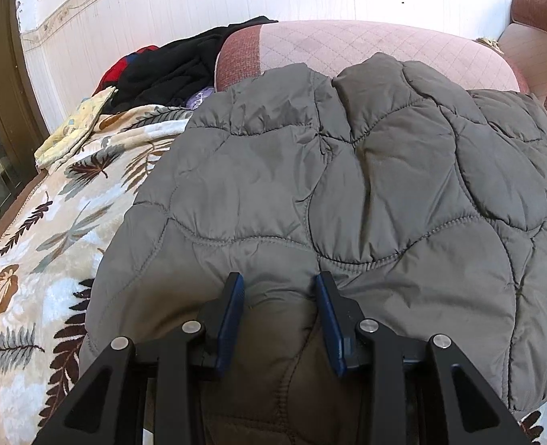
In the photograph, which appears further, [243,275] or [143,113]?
[143,113]

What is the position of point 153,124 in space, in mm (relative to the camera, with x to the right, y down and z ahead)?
(-234, -188, 411)

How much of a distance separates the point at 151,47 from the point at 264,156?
710 millimetres

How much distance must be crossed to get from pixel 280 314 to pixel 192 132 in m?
0.17

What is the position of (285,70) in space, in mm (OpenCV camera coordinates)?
(10, -139, 197)

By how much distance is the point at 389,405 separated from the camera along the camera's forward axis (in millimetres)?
42

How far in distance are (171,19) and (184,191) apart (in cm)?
72.1

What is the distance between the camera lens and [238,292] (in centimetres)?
10.7

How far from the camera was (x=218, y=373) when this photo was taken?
0.213 ft

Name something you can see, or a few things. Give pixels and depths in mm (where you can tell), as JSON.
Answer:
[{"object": "pale yellow cloth", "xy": [73, 131]}, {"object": "leaf-patterned blanket", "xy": [41, 236]}, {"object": "pink quilted cushion", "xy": [362, 46], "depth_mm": 348}]

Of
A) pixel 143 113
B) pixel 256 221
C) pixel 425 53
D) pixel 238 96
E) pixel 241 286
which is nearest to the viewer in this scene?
pixel 241 286

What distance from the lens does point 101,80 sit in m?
0.54

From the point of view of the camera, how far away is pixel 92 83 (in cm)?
62.2

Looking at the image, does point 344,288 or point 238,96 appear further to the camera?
point 238,96

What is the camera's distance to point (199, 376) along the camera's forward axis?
0.214 feet

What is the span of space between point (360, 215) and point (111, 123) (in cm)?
57.9

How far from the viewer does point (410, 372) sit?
6.1 cm

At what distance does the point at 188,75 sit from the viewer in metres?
0.47
